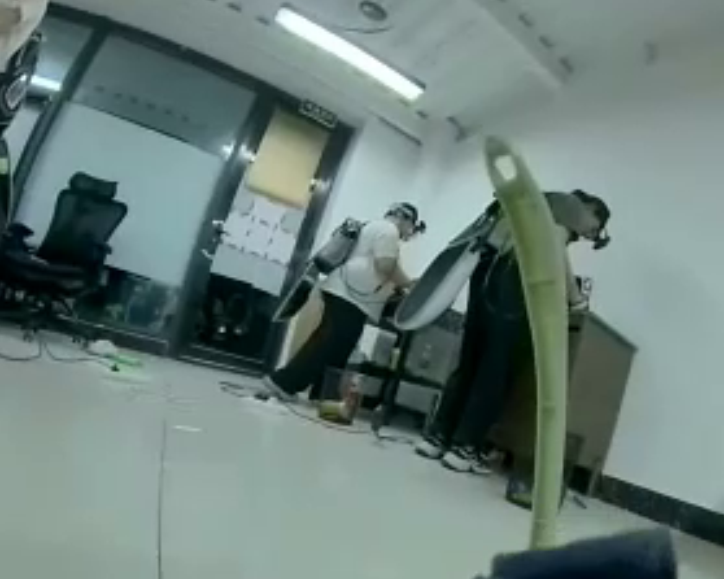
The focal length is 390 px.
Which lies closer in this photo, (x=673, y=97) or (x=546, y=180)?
(x=673, y=97)

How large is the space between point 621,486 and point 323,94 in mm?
3866

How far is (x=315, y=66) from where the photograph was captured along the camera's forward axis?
353.4cm

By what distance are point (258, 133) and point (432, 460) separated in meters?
3.28

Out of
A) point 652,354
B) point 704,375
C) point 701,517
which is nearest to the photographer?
point 701,517

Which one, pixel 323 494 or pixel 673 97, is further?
pixel 673 97

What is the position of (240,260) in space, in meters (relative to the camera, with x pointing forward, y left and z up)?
(3.523, 1.044, 0.267)

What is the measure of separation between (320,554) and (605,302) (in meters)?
1.86

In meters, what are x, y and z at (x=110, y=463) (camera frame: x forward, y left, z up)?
(0.624, 0.467, -0.274)

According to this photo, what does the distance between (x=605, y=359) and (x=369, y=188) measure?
278.5 centimetres

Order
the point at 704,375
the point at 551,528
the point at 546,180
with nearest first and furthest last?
the point at 551,528 → the point at 704,375 → the point at 546,180

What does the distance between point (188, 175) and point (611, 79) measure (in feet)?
10.67

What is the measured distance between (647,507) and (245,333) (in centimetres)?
324.1

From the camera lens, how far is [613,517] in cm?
102.0

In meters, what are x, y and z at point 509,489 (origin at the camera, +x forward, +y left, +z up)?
(1.027, -0.446, -0.600)

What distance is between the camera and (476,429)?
55.65 inches

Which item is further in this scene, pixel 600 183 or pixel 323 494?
pixel 600 183

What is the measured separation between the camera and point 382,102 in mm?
3771

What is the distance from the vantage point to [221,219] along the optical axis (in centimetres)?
349.2

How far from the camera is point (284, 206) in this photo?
370.4cm

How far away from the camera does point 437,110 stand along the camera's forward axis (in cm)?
375.7

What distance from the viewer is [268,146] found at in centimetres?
369.1

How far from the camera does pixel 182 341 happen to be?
10.731ft
